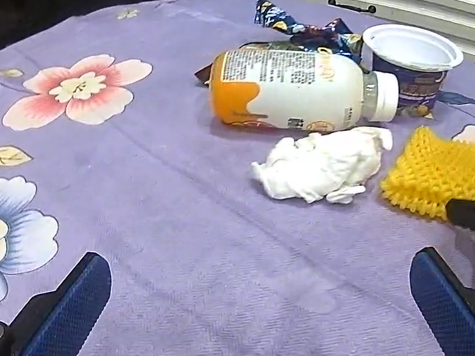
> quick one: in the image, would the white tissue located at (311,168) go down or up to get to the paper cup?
up
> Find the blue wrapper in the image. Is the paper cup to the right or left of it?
right
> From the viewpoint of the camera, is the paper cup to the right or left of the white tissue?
right
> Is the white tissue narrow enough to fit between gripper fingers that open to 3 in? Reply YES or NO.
YES.
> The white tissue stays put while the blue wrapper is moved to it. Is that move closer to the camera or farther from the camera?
closer
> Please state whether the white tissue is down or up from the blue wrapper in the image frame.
down
